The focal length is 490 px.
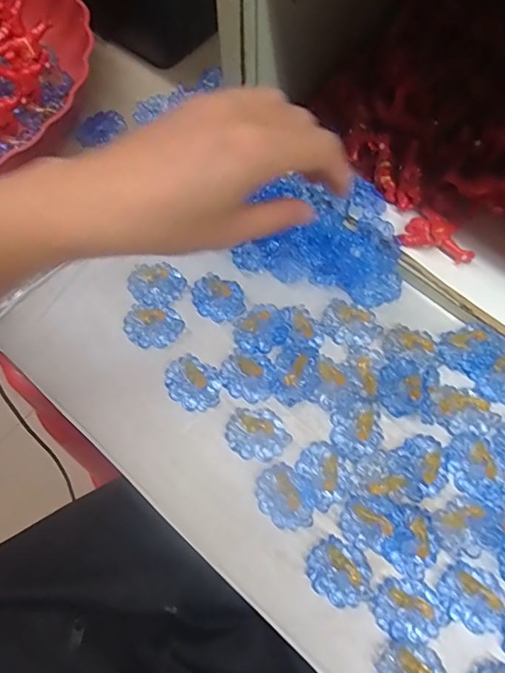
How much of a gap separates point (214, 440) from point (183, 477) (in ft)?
0.093

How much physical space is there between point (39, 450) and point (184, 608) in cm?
85.0

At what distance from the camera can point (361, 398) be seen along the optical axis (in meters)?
0.297

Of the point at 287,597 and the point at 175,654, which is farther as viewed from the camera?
the point at 175,654

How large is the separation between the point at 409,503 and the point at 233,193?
0.196 m

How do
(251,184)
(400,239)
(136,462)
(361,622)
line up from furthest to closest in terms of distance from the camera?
1. (400,239)
2. (136,462)
3. (361,622)
4. (251,184)

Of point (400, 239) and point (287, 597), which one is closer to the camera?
point (287, 597)

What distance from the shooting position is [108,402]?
0.996 ft

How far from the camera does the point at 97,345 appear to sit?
315 mm

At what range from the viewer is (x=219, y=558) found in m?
0.269

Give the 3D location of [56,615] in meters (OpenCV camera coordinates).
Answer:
(-0.125, 0.179, 0.308)

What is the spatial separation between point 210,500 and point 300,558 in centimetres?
6.0

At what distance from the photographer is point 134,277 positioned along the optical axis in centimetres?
33.0

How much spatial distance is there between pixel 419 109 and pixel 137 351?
0.239 meters

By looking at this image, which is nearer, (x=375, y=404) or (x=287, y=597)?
(x=287, y=597)

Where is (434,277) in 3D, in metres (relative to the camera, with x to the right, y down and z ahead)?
(0.118, -0.039, 0.316)

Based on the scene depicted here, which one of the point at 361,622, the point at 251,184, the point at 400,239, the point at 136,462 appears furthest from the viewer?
the point at 400,239

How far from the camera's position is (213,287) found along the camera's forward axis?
0.328 metres

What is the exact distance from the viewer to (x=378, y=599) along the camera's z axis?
0.255m

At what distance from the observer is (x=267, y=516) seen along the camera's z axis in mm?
276

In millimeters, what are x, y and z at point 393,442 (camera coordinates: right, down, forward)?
(85, 64, 291)

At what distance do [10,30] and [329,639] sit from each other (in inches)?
17.84

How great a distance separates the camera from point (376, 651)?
0.822ft
